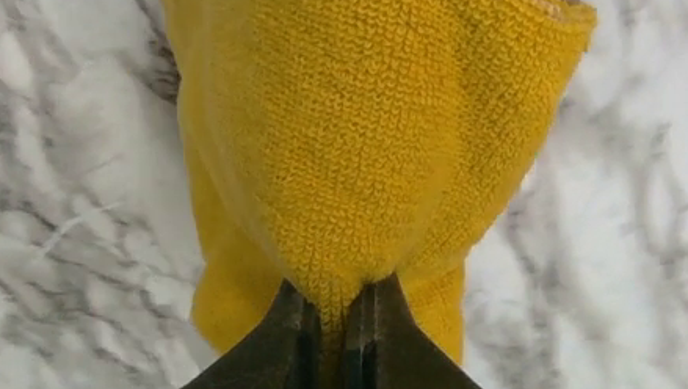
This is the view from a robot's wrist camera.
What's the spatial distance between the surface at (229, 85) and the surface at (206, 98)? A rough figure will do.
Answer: 1 centimetre
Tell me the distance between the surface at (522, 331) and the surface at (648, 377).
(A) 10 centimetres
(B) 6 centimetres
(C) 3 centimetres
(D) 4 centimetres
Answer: (A) 10 centimetres
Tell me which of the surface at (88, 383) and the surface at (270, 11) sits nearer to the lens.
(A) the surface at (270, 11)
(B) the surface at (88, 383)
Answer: (A) the surface at (270, 11)
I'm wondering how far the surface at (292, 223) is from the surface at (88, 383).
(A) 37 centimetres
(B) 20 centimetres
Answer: (B) 20 centimetres
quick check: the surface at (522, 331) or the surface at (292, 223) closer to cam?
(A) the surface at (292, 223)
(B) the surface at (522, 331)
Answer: (A) the surface at (292, 223)
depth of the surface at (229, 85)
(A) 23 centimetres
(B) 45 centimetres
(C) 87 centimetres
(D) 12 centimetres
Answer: (D) 12 centimetres
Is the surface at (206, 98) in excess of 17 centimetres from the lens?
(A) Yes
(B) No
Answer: (B) No
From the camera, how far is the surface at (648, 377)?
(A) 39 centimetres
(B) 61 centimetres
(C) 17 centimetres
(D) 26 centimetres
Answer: (A) 39 centimetres
